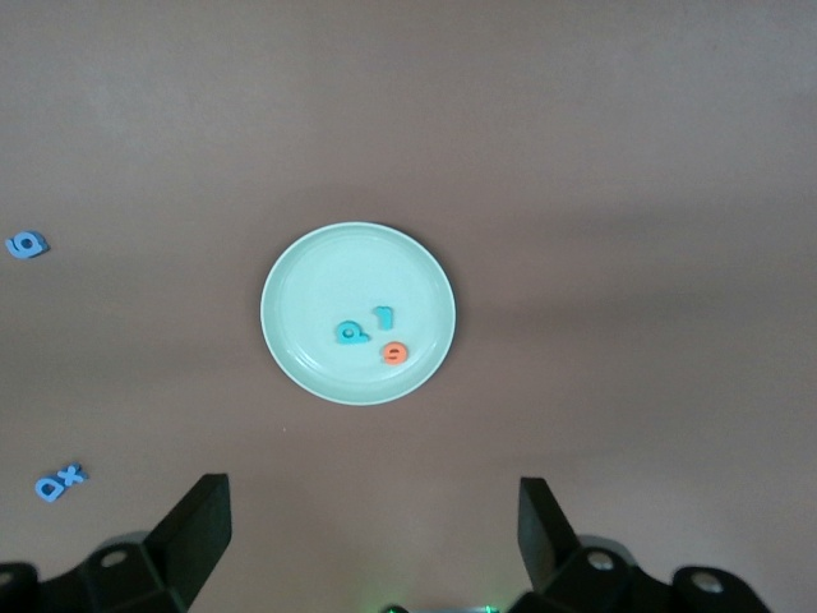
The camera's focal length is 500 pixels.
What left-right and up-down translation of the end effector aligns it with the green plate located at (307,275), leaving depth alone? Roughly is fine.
9 cm left, 5 cm up

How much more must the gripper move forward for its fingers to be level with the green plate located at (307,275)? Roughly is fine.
around 36 cm

